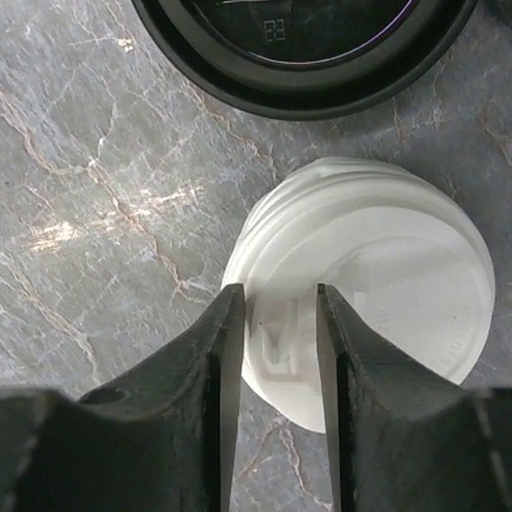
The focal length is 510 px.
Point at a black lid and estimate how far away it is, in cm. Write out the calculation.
Pixel: (299, 16)
Endpoints: (140, 15), (468, 15)
Size in the image = 468 − 140 = 328 px
Real size ≈ 7.8 cm
Depth = focal length × real size / size in the image = 510 × 7.8 / 328 = 12.1 cm
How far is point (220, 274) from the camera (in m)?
0.19
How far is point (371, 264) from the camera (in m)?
0.14
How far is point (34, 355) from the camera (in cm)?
19.3
